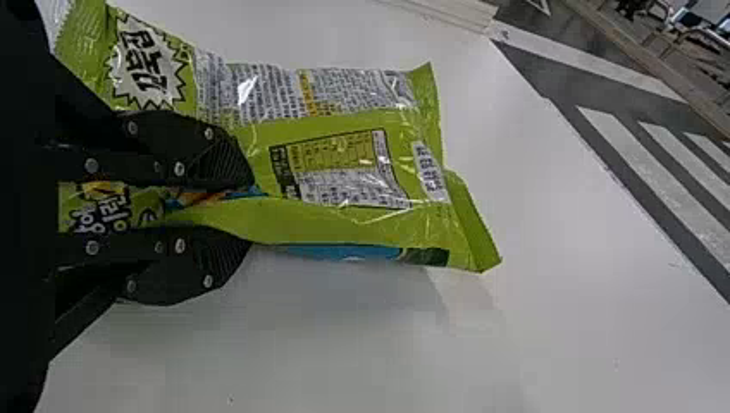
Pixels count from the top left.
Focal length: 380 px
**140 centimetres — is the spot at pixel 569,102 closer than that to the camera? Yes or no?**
no

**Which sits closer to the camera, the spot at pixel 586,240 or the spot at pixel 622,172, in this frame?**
the spot at pixel 586,240

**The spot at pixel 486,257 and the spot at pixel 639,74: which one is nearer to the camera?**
the spot at pixel 486,257

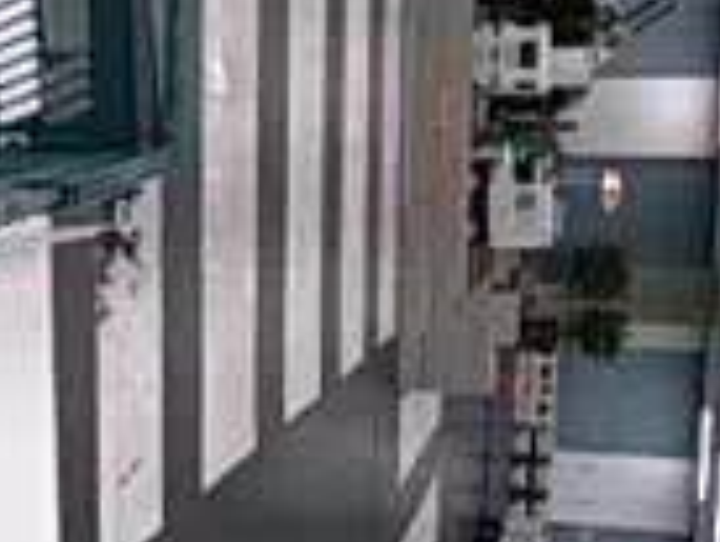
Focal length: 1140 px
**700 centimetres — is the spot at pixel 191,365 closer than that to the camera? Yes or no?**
yes

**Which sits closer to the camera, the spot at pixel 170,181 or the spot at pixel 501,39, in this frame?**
the spot at pixel 170,181

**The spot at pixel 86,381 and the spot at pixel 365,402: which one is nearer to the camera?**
the spot at pixel 86,381

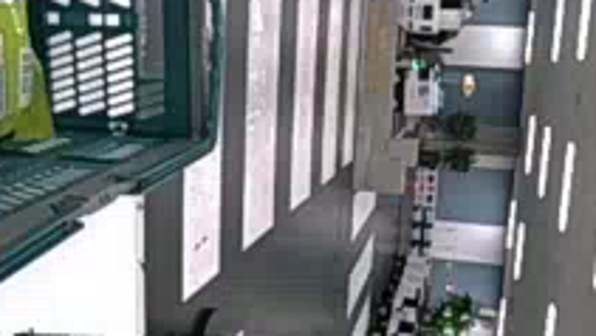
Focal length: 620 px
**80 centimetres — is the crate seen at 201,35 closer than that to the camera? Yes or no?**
yes

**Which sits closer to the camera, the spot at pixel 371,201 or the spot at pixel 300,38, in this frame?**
the spot at pixel 300,38

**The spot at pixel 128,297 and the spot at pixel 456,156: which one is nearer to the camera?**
the spot at pixel 128,297

